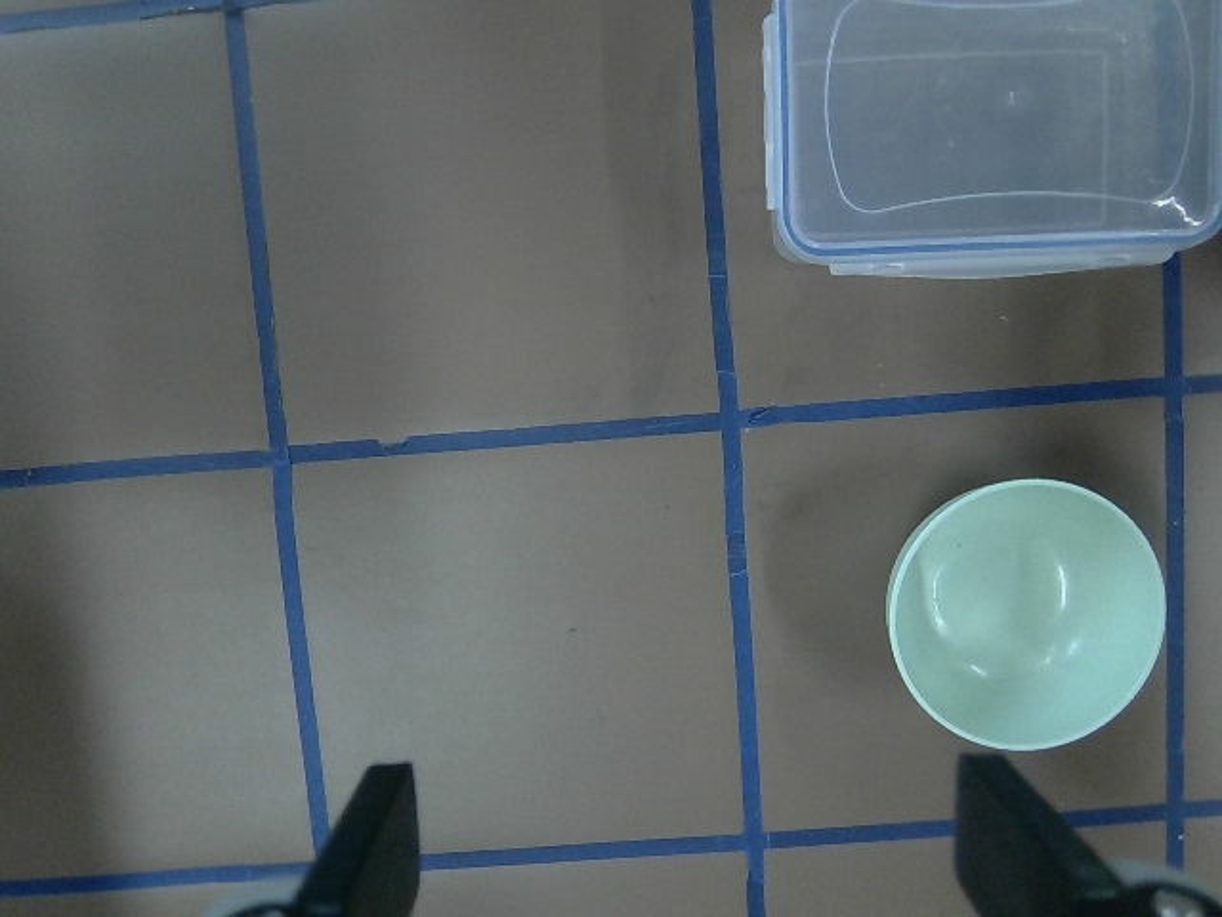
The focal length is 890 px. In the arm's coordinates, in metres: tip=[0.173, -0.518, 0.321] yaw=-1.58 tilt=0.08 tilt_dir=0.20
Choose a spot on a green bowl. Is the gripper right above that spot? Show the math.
Green bowl: at (1024, 593)
Where the gripper would land: (649, 542)
Error right in the picture: about 0.202 m
Error up in the picture: about -0.032 m
Picture right, in the arm's axes = (cos(yaw), sin(yaw)) = (cos(-1.58), sin(-1.58)) = (-0.009, -1.000)
Picture up, in the arm's axes = (-sin(yaw), cos(yaw)) = (1.000, -0.009)
Move = error right * picture right + error up * picture up = 0.202 * (-0.009, -1.000) + (-0.032) * (1.000, -0.009) = (-0.034, -0.202) m
Goal = tip + move = (0.173, -0.518) + (-0.034, -0.202) = (0.139, -0.720) m
Distance to move = sqrt((-0.034)^2 + (-0.202)^2) = 0.205 m
Lined up (within 0.02 m)? 0.205 >= 0.02, so no
